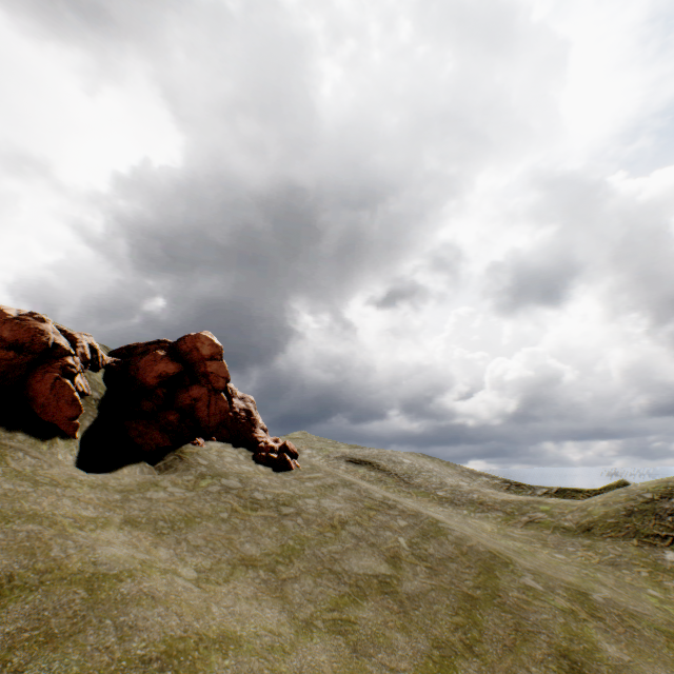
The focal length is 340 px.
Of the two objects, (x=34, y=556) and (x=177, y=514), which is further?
(x=177, y=514)

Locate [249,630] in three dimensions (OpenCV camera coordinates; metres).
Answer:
(-2.34, 7.81, 8.98)

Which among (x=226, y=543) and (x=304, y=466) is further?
(x=304, y=466)

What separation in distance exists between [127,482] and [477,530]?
2282 centimetres

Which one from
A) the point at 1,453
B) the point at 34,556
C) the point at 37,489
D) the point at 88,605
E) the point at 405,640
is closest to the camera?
the point at 88,605

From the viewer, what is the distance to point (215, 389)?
25000 mm

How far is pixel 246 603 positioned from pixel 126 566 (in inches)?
143

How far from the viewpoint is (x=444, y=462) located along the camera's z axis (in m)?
60.9

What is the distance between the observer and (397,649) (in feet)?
33.5

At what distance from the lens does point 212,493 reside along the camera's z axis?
16609mm

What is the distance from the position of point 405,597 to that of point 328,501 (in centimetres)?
710

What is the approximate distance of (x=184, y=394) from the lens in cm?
2384

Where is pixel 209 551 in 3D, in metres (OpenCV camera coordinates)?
(-4.62, 7.74, 12.17)

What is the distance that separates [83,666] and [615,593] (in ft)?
72.0

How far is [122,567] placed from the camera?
29.8 feet

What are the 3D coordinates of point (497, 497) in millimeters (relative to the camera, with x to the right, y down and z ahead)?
(16650, 16650, 34938)

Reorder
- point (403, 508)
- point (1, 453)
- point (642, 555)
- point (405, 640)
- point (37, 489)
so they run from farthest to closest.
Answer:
point (642, 555) → point (403, 508) → point (1, 453) → point (37, 489) → point (405, 640)

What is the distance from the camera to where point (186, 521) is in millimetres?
13570

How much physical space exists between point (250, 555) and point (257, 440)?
12.7m

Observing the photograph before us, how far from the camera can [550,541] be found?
82.5 feet

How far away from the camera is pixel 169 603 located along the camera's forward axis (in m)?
8.48

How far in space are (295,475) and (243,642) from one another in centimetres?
1356

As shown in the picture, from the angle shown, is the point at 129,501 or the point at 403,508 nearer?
the point at 129,501
